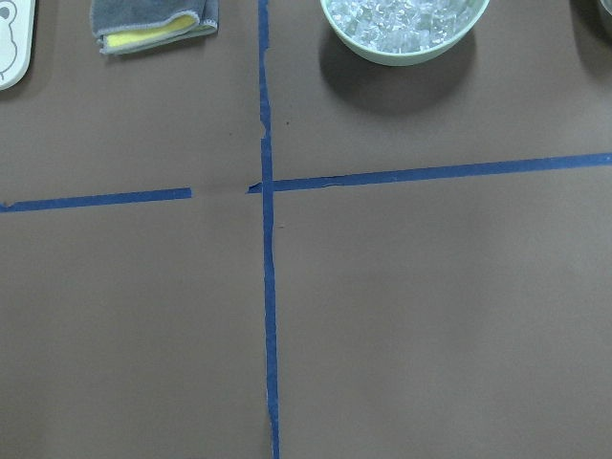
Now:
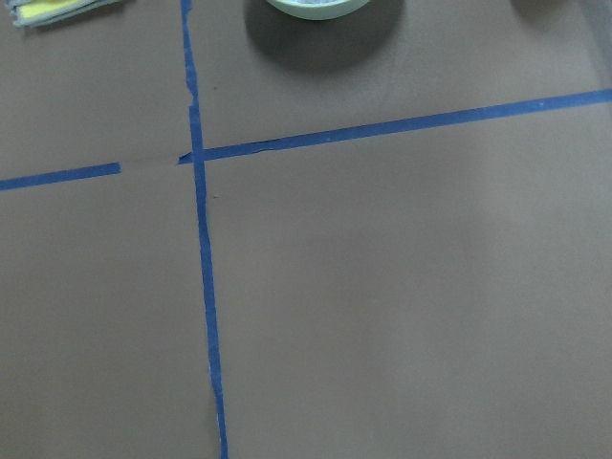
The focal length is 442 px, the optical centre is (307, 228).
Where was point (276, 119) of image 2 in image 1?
[345, 156]
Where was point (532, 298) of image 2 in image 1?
[592, 348]
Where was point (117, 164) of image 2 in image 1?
[188, 189]
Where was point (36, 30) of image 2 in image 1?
[120, 58]
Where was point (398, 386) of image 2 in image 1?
[453, 426]
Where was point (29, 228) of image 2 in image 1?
[99, 245]
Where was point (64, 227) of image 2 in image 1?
[133, 246]
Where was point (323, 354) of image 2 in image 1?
[380, 388]
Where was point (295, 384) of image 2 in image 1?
[351, 417]
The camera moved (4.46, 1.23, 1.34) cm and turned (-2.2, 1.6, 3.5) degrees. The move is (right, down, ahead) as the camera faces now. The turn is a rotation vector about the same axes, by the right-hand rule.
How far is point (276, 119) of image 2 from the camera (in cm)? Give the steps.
Match in image 1: (345, 156)
Lens distortion: small
Corrected for the turn = (345, 156) rotated by (2.2, -1.6, -3.5) degrees = (328, 137)
Disparity in x = 328 - 276 = 52 px
Pixels from centre = 328 - 307 = 21 px
Depth = (focal length · move right - pixels from centre · move ahead) / disparity = (442 · 4.46 - 21 · 1.34) / 52 = (1971.32 - 28.14) / 52 = 1943.18 / 52 = 37.4 cm
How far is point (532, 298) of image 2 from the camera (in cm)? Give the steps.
Match in image 1: (592, 348)
Lens distortion: small
Corrected for the turn = (592, 348) rotated by (2.2, -1.6, -3.5) degrees = (579, 311)
Disparity in x = 579 - 532 = 47 px
Pixels from centre = 579 - 307 = 272 px
Depth = (focal length · move right - pixels from centre · move ahead) / disparity = (442 · 4.46 - 272 · 1.34) / 47 = (1971.32 - 364.48) / 47 = 1606.84 / 47 = 34.2 cm
